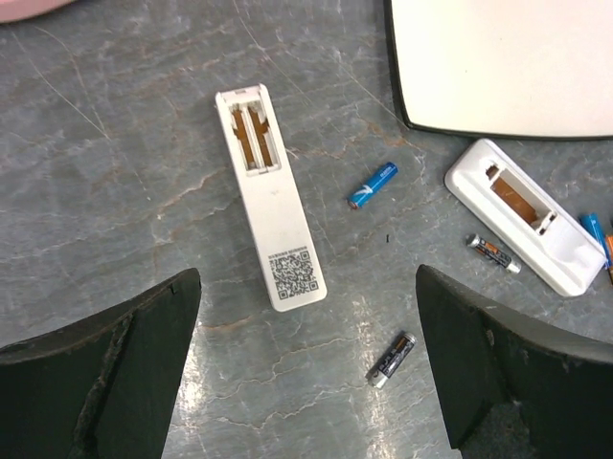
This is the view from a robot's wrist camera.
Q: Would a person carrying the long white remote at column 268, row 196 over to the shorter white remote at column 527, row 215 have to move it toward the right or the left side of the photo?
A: Right.
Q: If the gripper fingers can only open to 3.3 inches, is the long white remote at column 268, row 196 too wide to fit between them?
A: No.
